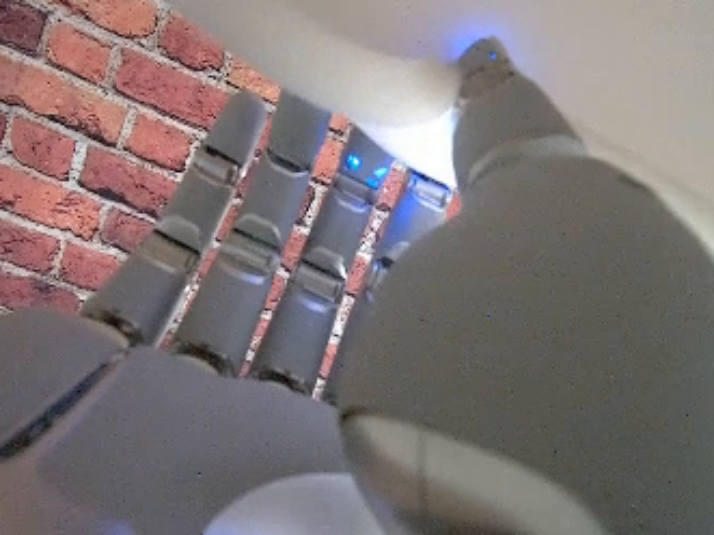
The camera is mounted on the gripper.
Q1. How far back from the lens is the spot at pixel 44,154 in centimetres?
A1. 64.2

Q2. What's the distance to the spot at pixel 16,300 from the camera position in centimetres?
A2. 68.0

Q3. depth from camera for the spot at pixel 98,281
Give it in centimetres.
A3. 69.5

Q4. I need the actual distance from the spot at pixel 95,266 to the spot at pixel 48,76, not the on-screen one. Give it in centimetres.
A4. 25.2

